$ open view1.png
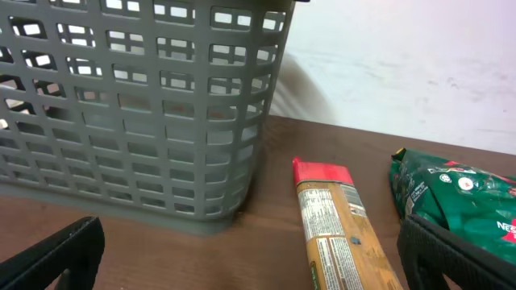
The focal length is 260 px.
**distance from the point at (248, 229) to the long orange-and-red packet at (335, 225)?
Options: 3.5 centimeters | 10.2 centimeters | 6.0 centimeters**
10.2 centimeters

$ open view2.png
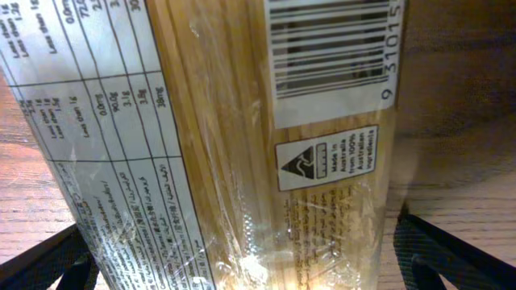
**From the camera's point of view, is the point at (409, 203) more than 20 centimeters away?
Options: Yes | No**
No

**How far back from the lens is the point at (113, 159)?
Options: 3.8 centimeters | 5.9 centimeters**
5.9 centimeters

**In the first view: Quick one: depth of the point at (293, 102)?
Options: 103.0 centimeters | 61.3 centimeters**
61.3 centimeters

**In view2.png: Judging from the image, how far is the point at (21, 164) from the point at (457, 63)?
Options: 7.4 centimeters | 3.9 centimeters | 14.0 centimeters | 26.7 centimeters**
14.0 centimeters

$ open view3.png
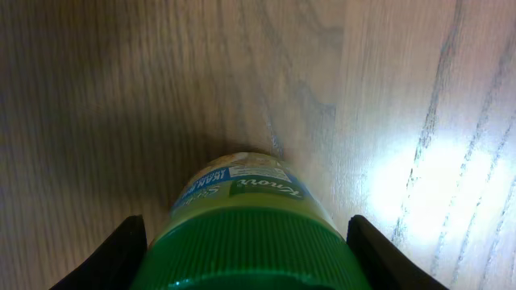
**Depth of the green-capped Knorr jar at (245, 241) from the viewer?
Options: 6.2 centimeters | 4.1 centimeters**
6.2 centimeters

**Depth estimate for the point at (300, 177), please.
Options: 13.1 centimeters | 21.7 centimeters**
13.1 centimeters

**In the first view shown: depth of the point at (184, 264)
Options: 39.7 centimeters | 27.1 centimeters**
27.1 centimeters

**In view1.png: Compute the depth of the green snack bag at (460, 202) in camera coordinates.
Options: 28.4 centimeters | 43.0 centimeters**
28.4 centimeters

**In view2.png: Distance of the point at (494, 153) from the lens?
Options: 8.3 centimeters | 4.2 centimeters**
8.3 centimeters

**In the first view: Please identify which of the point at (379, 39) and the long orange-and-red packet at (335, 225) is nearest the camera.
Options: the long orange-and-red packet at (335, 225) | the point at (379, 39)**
the long orange-and-red packet at (335, 225)

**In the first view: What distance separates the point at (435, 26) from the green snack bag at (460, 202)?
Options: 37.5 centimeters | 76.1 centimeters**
37.5 centimeters

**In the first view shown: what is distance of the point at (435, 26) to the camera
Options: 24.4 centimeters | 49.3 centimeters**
49.3 centimeters

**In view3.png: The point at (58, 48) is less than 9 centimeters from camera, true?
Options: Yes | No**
No

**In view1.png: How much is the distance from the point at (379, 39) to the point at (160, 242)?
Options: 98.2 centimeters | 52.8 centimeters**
52.8 centimeters

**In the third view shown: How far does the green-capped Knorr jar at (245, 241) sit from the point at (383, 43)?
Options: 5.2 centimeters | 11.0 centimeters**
11.0 centimeters

